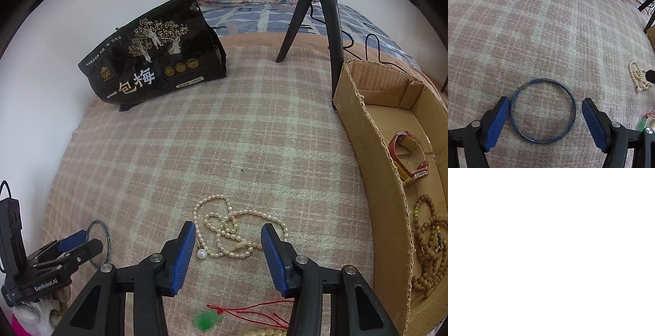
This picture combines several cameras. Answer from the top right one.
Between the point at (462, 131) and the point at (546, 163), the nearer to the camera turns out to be the point at (462, 131).
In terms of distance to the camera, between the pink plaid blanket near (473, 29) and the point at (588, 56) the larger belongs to the point at (588, 56).
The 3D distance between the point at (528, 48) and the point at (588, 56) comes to 82 mm.
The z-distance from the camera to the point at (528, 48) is 136 mm.
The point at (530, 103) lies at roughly 124 mm from the camera.
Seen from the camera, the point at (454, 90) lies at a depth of 100 mm.
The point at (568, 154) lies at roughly 125 mm from the camera.
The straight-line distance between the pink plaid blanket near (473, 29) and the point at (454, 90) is 75 mm.
